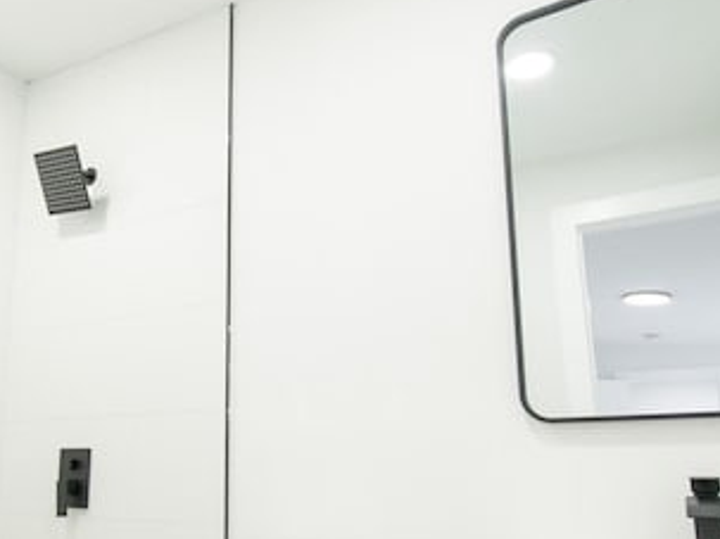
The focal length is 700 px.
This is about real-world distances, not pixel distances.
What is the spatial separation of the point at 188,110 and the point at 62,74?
550 millimetres

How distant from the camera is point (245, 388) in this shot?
5.38 feet

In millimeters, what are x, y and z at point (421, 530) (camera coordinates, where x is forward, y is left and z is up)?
(1393, -120, -525)

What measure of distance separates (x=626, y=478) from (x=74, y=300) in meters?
1.44

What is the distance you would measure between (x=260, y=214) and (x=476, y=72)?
58 centimetres

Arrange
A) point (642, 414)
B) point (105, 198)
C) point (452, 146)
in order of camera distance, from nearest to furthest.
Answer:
point (642, 414) → point (452, 146) → point (105, 198)

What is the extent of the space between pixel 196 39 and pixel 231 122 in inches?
11.7

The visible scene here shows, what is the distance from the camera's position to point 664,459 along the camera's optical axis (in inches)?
50.7

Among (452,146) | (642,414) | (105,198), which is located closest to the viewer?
(642,414)

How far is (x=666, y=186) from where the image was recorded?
1440 mm

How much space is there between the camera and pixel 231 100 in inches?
74.3

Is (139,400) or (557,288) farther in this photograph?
(139,400)

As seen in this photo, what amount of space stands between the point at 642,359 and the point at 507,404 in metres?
0.24

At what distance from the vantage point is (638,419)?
1.32 meters

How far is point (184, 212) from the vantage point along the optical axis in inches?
72.4

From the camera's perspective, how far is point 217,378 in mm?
1668

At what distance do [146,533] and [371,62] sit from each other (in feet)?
4.13

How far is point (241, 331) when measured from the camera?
1.69 metres

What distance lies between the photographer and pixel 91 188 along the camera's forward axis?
6.46 ft

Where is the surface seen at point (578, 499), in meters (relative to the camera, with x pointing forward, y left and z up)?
(1.31, -0.39, -0.42)

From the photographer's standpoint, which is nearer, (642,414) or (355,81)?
(642,414)

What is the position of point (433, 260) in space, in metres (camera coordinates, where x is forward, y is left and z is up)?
(1.55, -0.15, 0.01)
